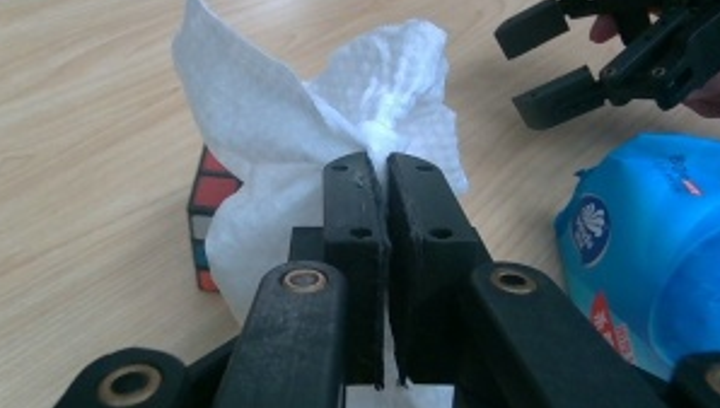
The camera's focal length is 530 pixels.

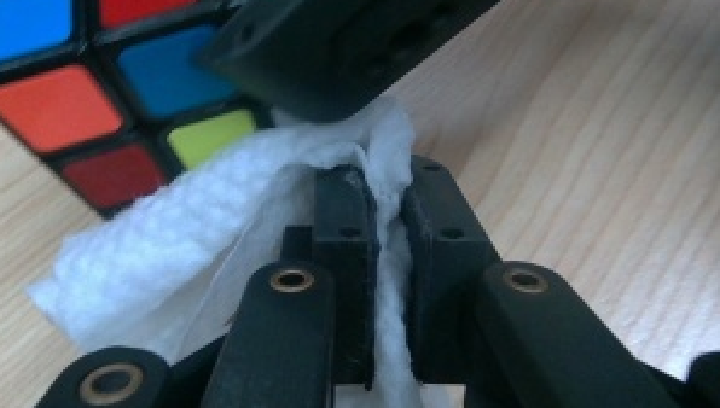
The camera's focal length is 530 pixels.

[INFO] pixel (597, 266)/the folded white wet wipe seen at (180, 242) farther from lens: Pixel (597, 266).
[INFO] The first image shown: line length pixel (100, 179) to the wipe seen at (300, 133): 17.6 cm.
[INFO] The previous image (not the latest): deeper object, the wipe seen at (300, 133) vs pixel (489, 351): The wipe seen at (300, 133).
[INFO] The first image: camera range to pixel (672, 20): 25.5 cm.
